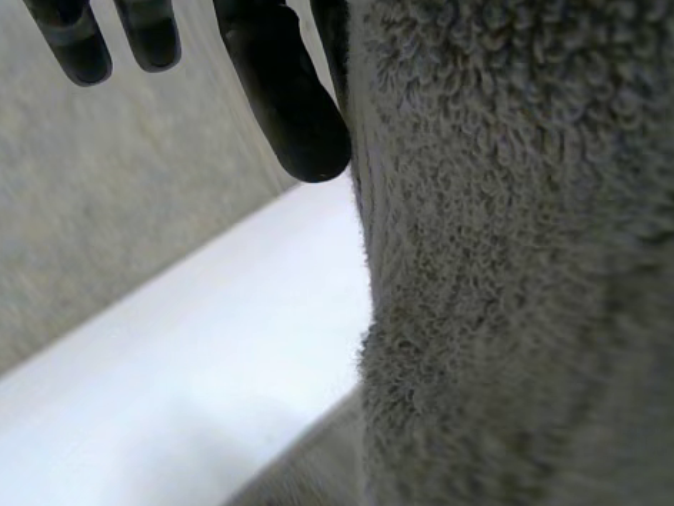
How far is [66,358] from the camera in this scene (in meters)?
0.530

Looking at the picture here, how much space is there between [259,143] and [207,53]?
0.390ft

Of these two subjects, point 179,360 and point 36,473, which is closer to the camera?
point 36,473

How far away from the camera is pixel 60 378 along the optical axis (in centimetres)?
49.5

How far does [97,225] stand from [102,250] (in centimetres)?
2.8

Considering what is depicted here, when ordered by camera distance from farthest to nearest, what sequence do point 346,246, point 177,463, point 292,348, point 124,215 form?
point 124,215 → point 346,246 → point 292,348 → point 177,463

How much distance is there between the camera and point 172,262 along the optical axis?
63.3cm

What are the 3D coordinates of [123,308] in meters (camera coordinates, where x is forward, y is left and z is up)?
(0.583, 0.223, -0.057)

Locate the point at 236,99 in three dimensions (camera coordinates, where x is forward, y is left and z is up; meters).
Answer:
(0.653, 0.119, 0.182)

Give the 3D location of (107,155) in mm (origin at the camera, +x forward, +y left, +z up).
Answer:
(583, 243, 104)

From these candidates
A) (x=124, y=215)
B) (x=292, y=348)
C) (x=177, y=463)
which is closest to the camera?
(x=177, y=463)

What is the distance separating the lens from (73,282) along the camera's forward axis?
22.84 inches

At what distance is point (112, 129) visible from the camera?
582mm

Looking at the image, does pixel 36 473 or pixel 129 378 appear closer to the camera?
pixel 36 473

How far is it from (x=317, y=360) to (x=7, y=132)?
1.290ft

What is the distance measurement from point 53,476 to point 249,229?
0.336 metres

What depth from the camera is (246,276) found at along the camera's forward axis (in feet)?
1.727

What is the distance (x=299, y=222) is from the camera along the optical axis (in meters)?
0.596

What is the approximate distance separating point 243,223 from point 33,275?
229mm

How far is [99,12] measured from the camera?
55.9 cm

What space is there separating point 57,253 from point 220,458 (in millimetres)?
351

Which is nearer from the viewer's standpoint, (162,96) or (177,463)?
(177,463)

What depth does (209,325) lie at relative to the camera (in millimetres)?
468
